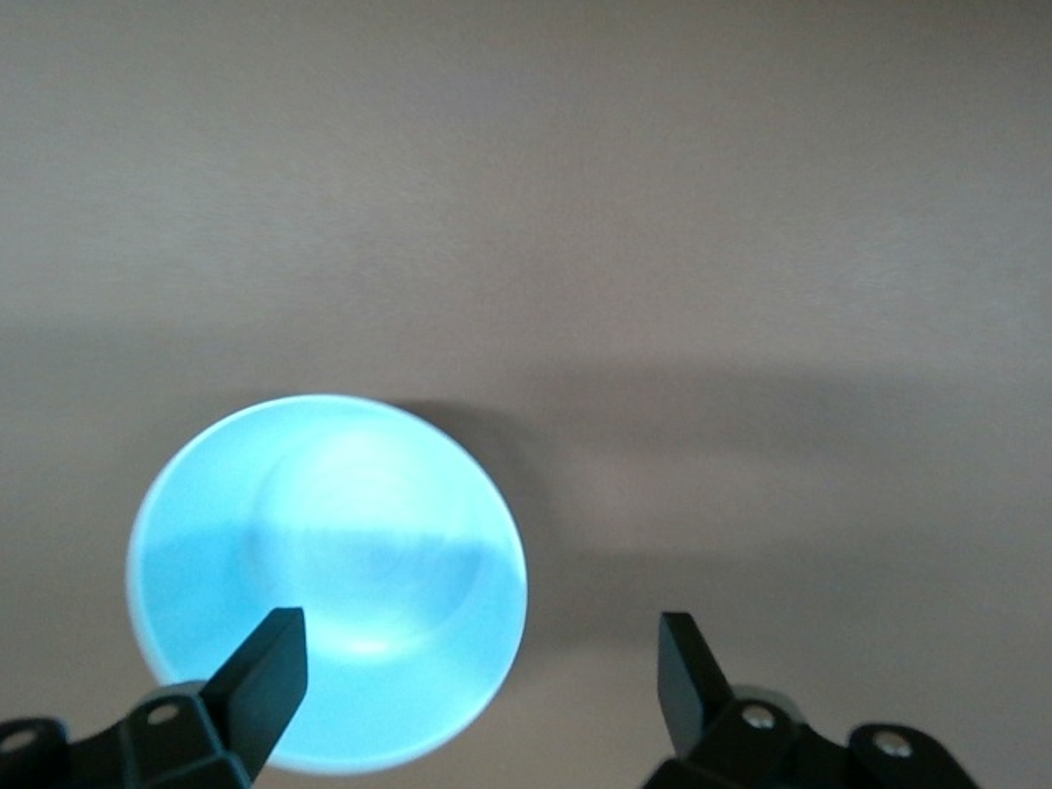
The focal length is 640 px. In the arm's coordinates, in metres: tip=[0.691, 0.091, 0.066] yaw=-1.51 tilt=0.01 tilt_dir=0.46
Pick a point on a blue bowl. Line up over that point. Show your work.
Blue bowl: at (331, 505)
Spot straight below the gripper: (496, 564)
Gap right in the image: about -0.058 m
Gap up in the image: about 0.016 m
Image right, in the arm's axes = (cos(yaw), sin(yaw)) = (cos(-1.51), sin(-1.51)) = (0.061, -0.998)
Image up, in the arm's axes = (-sin(yaw), cos(yaw)) = (0.998, 0.061)
Move = gap right * image right + gap up * image up = -0.058 * (0.061, -0.998) + 0.016 * (0.998, 0.061) = (0.012, 0.059) m
New position = tip + move = (0.691, 0.091) + (0.012, 0.059) = (0.703, 0.150) m
Distance to move = sqrt(0.012^2 + 0.059^2) = 0.060 m
Lined up before the move (within 0.02 m)? 0.060 >= 0.02, so no
